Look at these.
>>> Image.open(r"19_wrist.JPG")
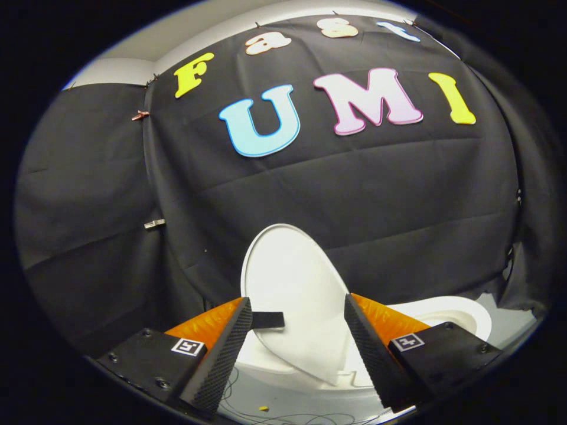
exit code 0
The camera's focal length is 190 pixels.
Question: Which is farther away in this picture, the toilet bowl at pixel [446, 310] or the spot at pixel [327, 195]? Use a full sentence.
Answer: Between the toilet bowl at pixel [446, 310] and the spot at pixel [327, 195], the one lying at greater depth is the spot at pixel [327, 195].

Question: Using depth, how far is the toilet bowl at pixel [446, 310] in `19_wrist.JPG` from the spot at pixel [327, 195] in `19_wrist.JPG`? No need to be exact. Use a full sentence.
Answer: The toilet bowl at pixel [446, 310] in `19_wrist.JPG` and the spot at pixel [327, 195] in `19_wrist.JPG` sit about 624 millimeters from each other.

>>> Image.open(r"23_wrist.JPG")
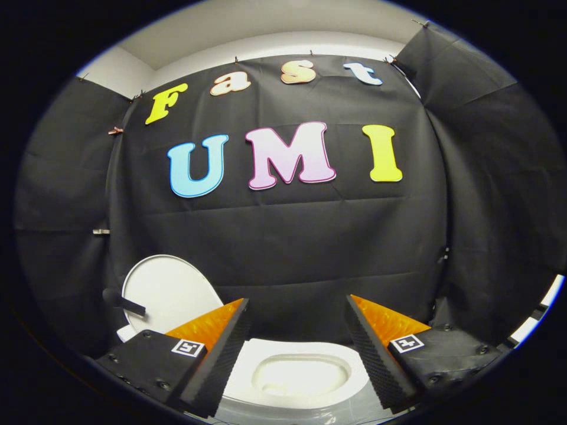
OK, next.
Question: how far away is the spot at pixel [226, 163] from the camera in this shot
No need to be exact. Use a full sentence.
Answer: The estimated depth of the spot at pixel [226, 163] from the camera is 802 millimeters.

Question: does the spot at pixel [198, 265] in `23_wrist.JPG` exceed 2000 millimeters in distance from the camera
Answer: no

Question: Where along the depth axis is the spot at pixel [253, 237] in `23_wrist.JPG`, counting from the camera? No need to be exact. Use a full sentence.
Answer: The spot at pixel [253, 237] in `23_wrist.JPG` is at a depth of 769 millimeters.

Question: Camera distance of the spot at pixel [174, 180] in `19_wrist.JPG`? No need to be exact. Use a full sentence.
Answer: The camera sees the spot at pixel [174, 180] in `19_wrist.JPG` at a depth of 852 millimeters.

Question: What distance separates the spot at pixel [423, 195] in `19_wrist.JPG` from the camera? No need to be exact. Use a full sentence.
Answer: Looking through the camera, the spot at pixel [423, 195] in `19_wrist.JPG` is about 590 millimeters away.

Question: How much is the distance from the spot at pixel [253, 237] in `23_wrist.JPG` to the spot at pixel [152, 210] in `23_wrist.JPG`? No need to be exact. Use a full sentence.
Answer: The vector from the spot at pixel [253, 237] in `23_wrist.JPG` to the spot at pixel [152, 210] in `23_wrist.JPG` has a length of 552 millimeters.

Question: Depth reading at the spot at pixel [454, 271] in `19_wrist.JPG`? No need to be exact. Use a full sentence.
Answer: Looking through the camera, the spot at pixel [454, 271] in `19_wrist.JPG` is about 593 millimeters away.

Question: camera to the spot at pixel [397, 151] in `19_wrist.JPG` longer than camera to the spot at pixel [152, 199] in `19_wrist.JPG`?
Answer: no

